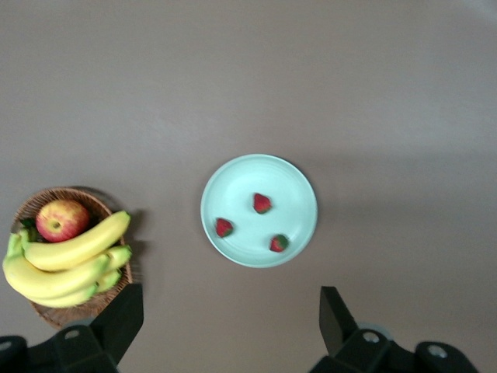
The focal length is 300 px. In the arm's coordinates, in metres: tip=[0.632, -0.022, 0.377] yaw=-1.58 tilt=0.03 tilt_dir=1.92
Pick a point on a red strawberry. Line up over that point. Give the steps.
Red strawberry: at (262, 206)
Spot straight below the gripper: (252, 203)
Error right in the picture ≈ 0.018 m
Error up in the picture ≈ -0.002 m
Picture right, in the arm's axes = (cos(yaw), sin(yaw)) = (cos(-1.58), sin(-1.58)) = (-0.009, -1.000)
Picture up, in the arm's axes = (-sin(yaw), cos(yaw)) = (1.000, -0.009)
Move = error right * picture right + error up * picture up = 0.018 * (-0.009, -1.000) + (-0.002) * (1.000, -0.009) = (-0.002, -0.018) m
Target = tip + move = (0.632, -0.022) + (-0.002, -0.018) = (0.630, -0.040) m
Length of the move = sqrt((-0.002)^2 + (-0.018)^2) = 0.018 m
Lined up to begin with (within 0.02 m)? 0.018 < 0.02, so yes
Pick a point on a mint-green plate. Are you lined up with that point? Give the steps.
Mint-green plate: at (251, 174)
Spot straight below the gripper: (252, 203)
Error right in the picture ≈ -0.001 m
Error up in the picture ≈ 0.052 m
Picture right, in the arm's axes = (cos(yaw), sin(yaw)) = (cos(-1.58), sin(-1.58)) = (-0.009, -1.000)
Picture up, in the arm's axes = (-sin(yaw), cos(yaw)) = (1.000, -0.009)
Move = error right * picture right + error up * picture up = -0.001 * (-0.009, -1.000) + 0.052 * (1.000, -0.009) = (0.052, 0.001) m
Target = tip + move = (0.632, -0.022) + (0.052, 0.001) = (0.684, -0.021) m
Length of the move = sqrt(0.052^2 + 0.001^2) = 0.052 m
Lined up (within 0.02 m)? 0.052 >= 0.02, so no
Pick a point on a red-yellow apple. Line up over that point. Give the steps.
Red-yellow apple: at (63, 219)
Spot straight below the gripper: (252, 203)
Error right in the picture ≈ -0.306 m
Error up in the picture ≈ -0.012 m
Picture right, in the arm's axes = (cos(yaw), sin(yaw)) = (cos(-1.58), sin(-1.58)) = (-0.009, -1.000)
Picture up, in the arm's axes = (-sin(yaw), cos(yaw)) = (1.000, -0.009)
Move = error right * picture right + error up * picture up = -0.306 * (-0.009, -1.000) + (-0.012) * (1.000, -0.009) = (-0.009, 0.306) m
Target = tip + move = (0.632, -0.022) + (-0.009, 0.306) = (0.623, 0.284) m
Length of the move = sqrt((-0.009)^2 + 0.306^2) = 0.306 m
Lined up to begin with (within 0.02 m)? 0.306 >= 0.02, so no
